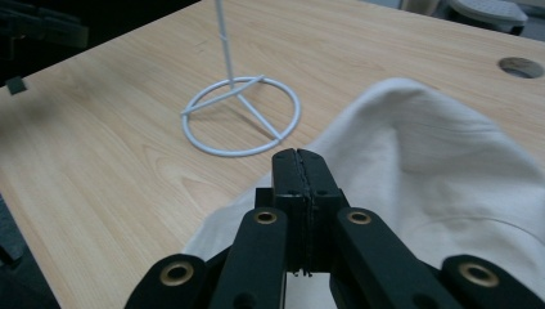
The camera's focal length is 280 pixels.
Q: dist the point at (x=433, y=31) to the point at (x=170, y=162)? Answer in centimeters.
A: Best guess: 42.9 cm.
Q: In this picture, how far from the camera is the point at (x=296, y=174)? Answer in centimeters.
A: Roughly 9.3 cm.
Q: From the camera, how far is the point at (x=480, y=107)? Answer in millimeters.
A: Approximately 308 mm.
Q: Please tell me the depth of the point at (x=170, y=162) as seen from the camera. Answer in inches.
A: Around 11.3 in.
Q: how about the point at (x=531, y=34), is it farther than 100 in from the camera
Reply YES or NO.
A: NO
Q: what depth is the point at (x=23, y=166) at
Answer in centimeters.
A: 30.0 cm or so.
